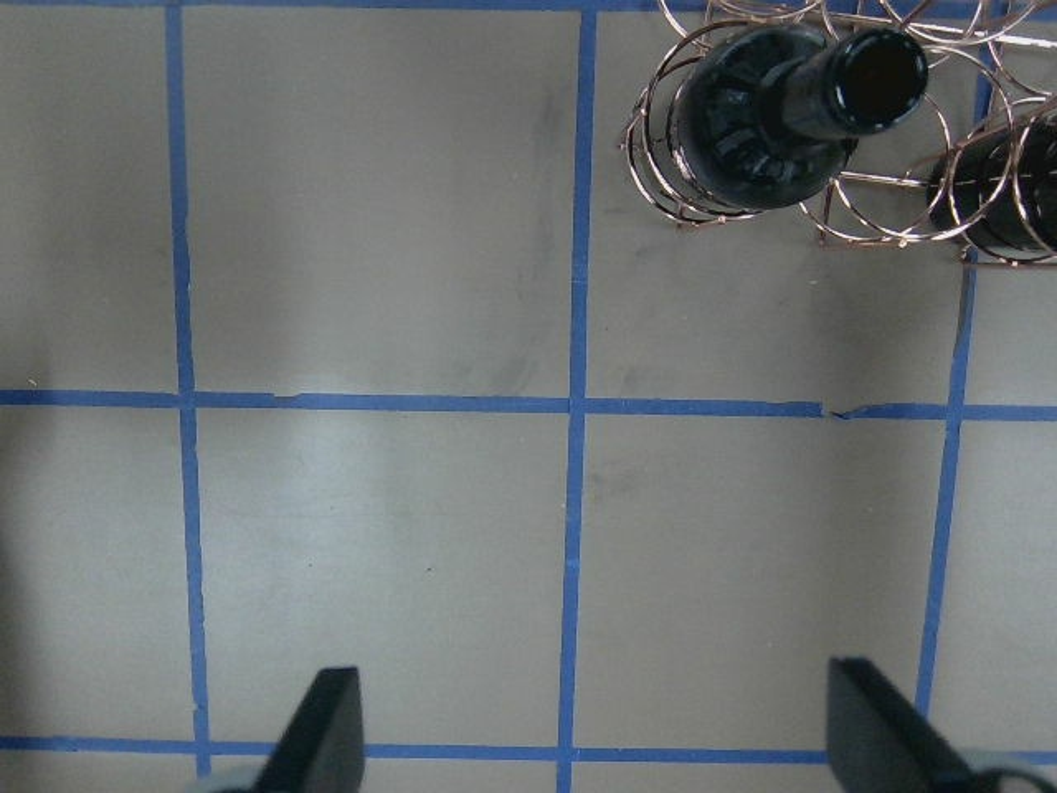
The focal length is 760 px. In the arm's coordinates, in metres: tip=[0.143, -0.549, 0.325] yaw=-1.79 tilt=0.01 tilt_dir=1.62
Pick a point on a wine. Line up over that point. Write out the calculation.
Wine: at (772, 111)
Going straight down, the gripper lands at: (557, 440)
Gap right in the picture: about 0.071 m
Gap up in the picture: about 0.145 m
Picture right, in the arm's axes = (cos(yaw), sin(yaw)) = (cos(-1.79), sin(-1.79)) = (-0.217, -0.976)
Picture up, in the arm's axes = (-sin(yaw), cos(yaw)) = (0.976, -0.217)
Move = gap right * picture right + gap up * picture up = 0.071 * (-0.217, -0.976) + 0.145 * (0.976, -0.217) = (0.126, -0.101) m
Goal = tip + move = (0.143, -0.549) + (0.126, -0.101) = (0.269, -0.650) m
Distance to move = sqrt(0.126^2 + (-0.101)^2) = 0.161 m
Lined up before the move (within 0.02 m)? 0.161 >= 0.02, so no
